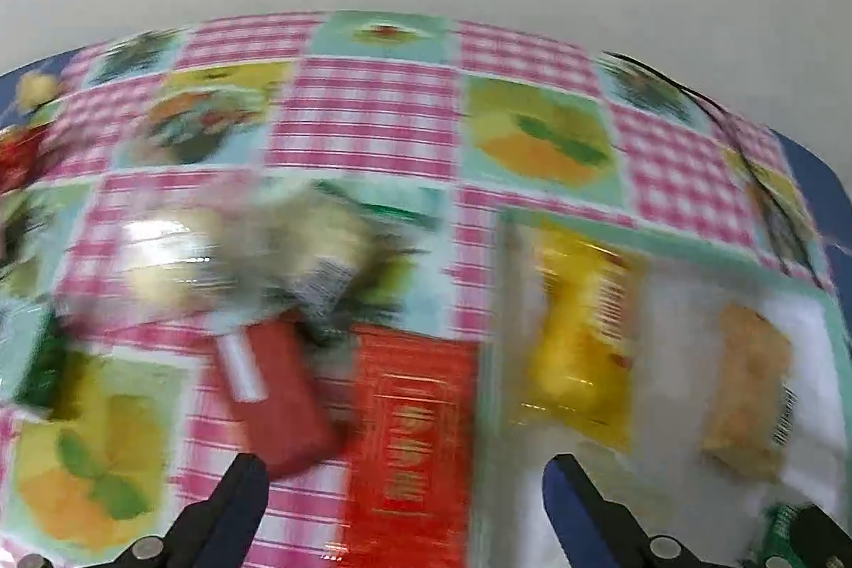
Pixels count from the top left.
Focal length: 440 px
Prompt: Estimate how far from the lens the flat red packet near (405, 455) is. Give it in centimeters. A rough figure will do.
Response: 18 cm.

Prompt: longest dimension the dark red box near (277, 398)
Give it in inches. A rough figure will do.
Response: 3 in.

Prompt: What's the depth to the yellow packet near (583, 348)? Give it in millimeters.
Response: 168 mm.

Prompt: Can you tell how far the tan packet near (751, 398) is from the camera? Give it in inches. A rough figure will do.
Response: 7 in.

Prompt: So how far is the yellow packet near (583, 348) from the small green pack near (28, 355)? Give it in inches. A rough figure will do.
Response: 11 in.

